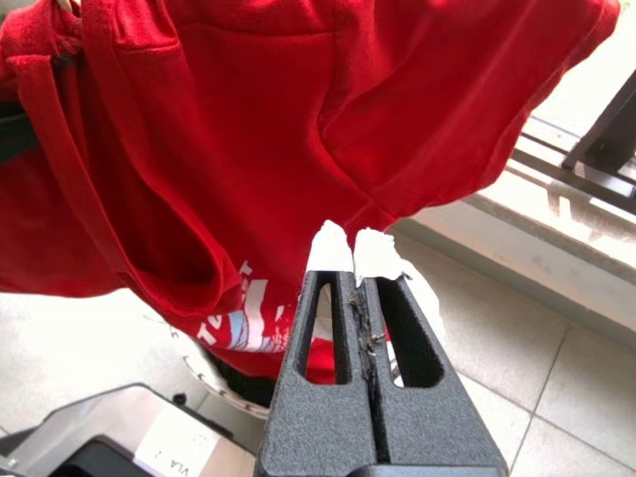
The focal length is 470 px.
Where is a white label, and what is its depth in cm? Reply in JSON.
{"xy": [180, 442], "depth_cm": 71.7}
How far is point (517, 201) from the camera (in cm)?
86.0
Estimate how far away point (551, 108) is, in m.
0.842
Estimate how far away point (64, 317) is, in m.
1.086
